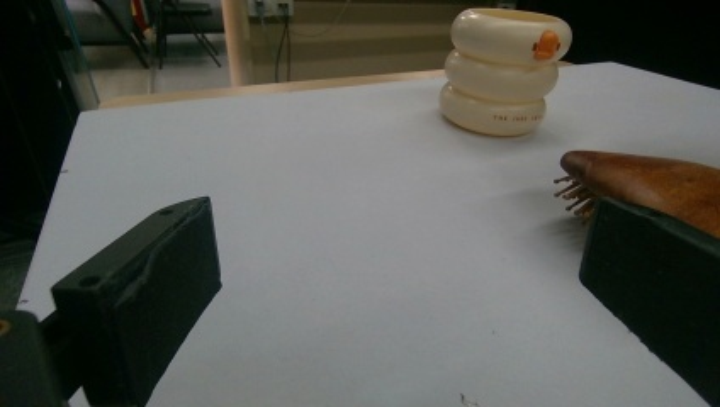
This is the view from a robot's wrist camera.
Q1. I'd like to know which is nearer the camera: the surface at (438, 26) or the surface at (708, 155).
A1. surface at (708, 155)

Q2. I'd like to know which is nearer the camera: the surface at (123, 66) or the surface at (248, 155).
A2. surface at (248, 155)

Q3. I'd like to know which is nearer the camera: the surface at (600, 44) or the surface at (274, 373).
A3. surface at (274, 373)

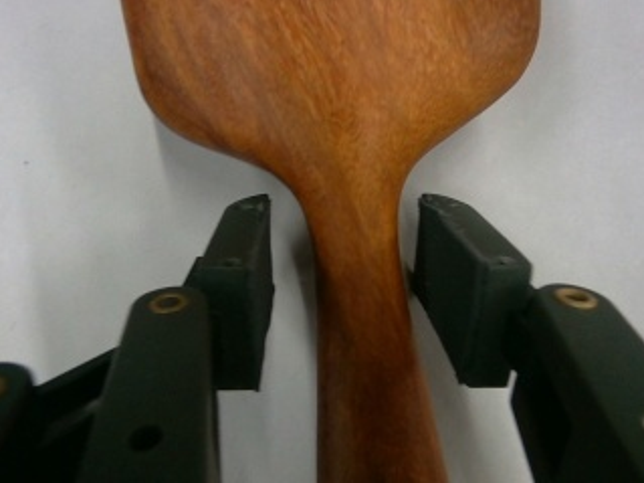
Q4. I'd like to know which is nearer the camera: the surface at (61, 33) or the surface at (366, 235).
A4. surface at (366, 235)

